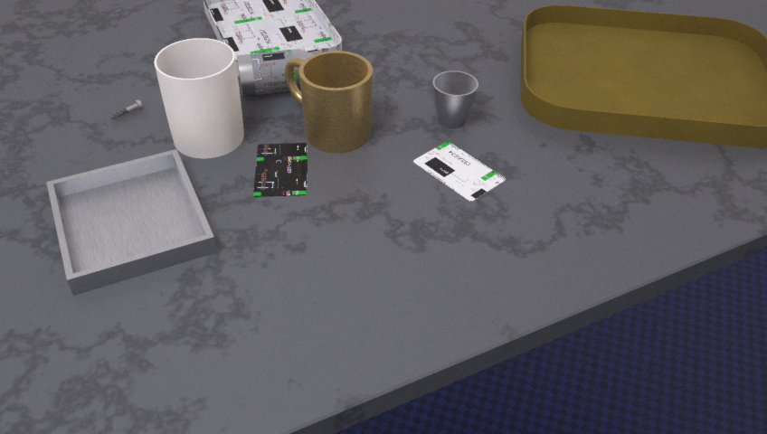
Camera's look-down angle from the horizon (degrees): 43°
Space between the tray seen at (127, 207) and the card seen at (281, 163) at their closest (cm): 6 cm
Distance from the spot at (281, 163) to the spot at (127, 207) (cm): 16 cm
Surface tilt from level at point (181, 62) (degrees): 90°
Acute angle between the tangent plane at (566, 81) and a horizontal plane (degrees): 0°
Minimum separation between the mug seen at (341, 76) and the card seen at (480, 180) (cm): 6 cm
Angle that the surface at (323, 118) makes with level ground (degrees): 88°
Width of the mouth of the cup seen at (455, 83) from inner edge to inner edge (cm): 5 cm
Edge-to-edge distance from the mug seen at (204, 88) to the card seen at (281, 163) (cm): 2 cm
